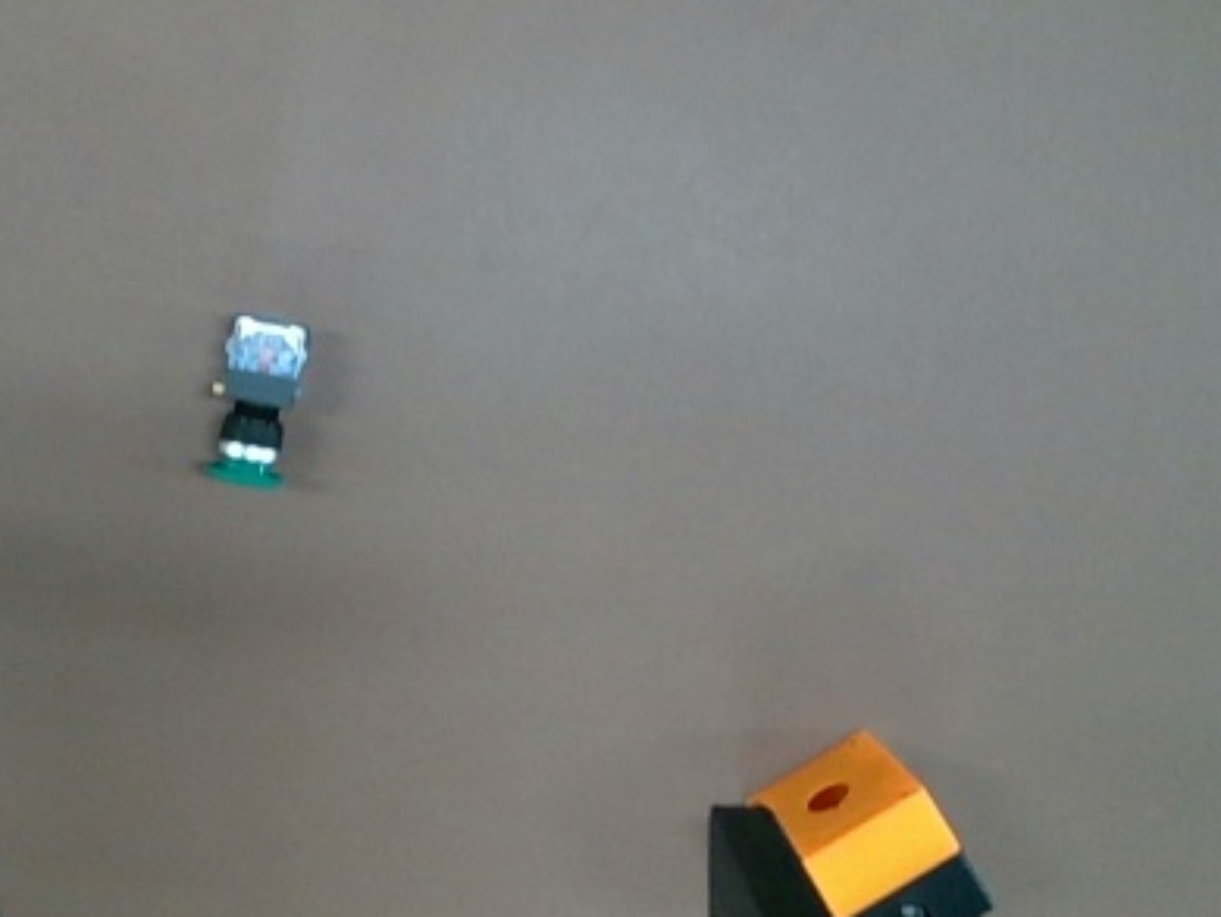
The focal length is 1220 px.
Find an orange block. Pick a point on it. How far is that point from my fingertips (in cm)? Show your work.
Where the fingertips would meet: at (353, 830), depth ≈ 16.4 cm
Orange block: at (868, 830), depth ≈ 52.5 cm
Forward = object depth - fingertip depth = 52.5 - 16.4 = 36.1 cm
Right of the fingertips ≈ 20.1 cm
Down from the fingertips ≈ 13.3 cm
Straight-line distance = √(forward² + right² + down²) = √(36.1² + 20.1² + 13.3²) = 43.4 cm
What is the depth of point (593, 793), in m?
0.600
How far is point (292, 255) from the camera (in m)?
0.576
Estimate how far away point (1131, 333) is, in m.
0.579
